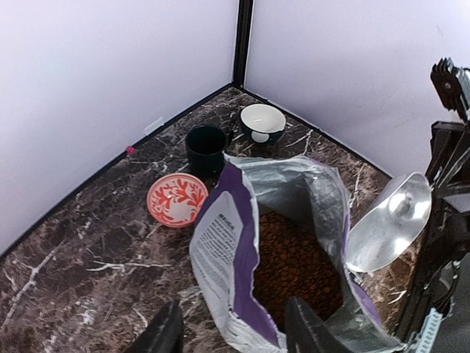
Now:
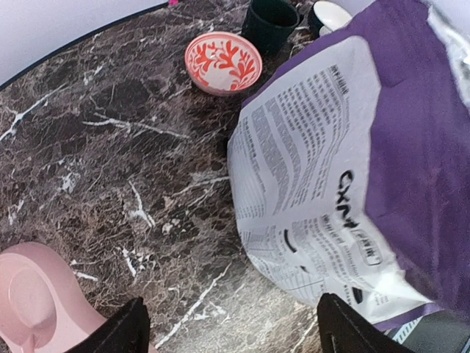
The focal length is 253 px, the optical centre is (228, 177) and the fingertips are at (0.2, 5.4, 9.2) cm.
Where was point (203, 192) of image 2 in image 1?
[191, 304]
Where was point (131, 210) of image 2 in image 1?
[141, 329]
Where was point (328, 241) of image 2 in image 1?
[241, 327]
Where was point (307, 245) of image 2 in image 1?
[236, 330]
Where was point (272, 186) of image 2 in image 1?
[222, 294]
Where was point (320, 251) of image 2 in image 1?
[244, 333]
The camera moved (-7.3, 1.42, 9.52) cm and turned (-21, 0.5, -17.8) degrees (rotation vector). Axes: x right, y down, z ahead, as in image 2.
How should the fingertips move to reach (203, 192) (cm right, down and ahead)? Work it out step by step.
In image 1: (191, 304)
Lens distortion: too large to triangulate
Estimated depth ≈ 34.8 cm
Right of the camera = (x − centre x) × depth ÷ focal length = (203 − 228) × 34.8 ÷ 253 = -3.4 cm
Down from the camera = (y − centre y) × depth ÷ focal length = (192 − 177) × 34.8 ÷ 253 = 2.1 cm
From the fingertips = (right, down, depth) − fingertips = (-3.4, 2.1, 34.8) − (0.2, 5.4, 9.2) = (-3.6, -3.3, 25.6) cm
Between the fingers? no
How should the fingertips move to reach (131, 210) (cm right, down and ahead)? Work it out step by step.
In image 1: (141, 329)
Lens distortion: too large to triangulate
Estimated depth ≈ 32.2 cm
Right of the camera ≈ -13.1 cm
Down from the camera ≈ 4.5 cm
From the fingertips = (right, down, depth) − fingertips = (-13.1, 4.5, 32.2) − (0.2, 5.4, 9.2) = (-13.3, -0.9, 23.0) cm
Between the fingers? no
